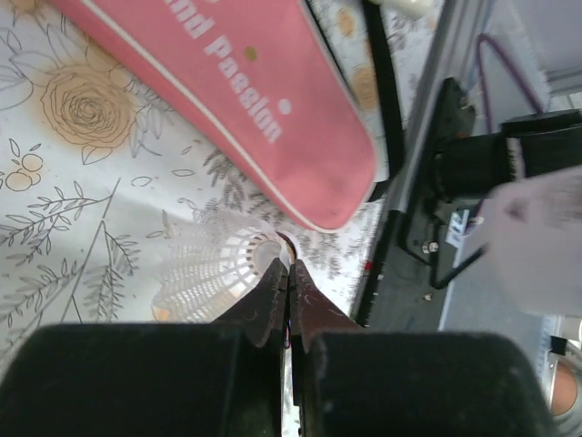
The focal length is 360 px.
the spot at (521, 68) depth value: 20 inches
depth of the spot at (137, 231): 8 inches
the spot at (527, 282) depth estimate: 6 inches
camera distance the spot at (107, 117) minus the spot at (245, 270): -2 inches
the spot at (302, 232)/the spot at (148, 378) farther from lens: the spot at (302, 232)
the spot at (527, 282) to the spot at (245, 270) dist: 6 inches
